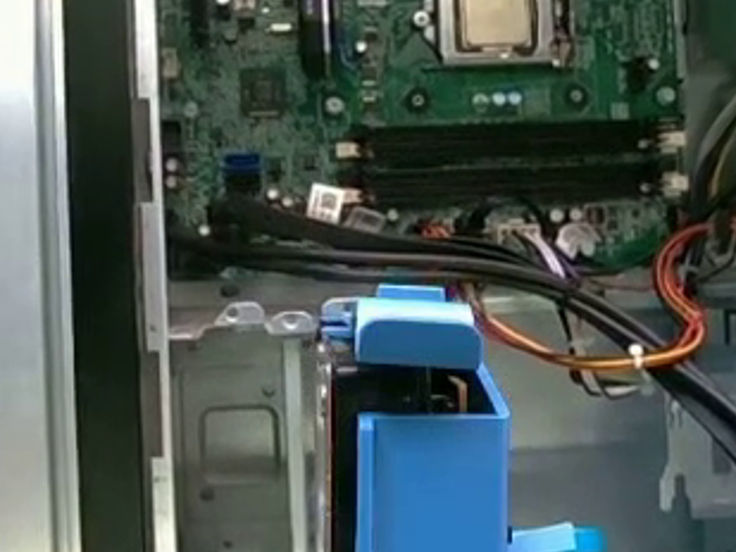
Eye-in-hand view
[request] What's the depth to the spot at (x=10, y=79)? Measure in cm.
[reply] 44.1
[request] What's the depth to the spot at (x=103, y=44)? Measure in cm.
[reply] 27.5
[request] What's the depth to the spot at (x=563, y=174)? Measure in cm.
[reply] 43.7
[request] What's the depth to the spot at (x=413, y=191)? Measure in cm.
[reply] 43.2
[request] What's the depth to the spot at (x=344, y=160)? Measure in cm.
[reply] 42.7
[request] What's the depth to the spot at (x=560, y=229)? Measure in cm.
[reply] 42.9
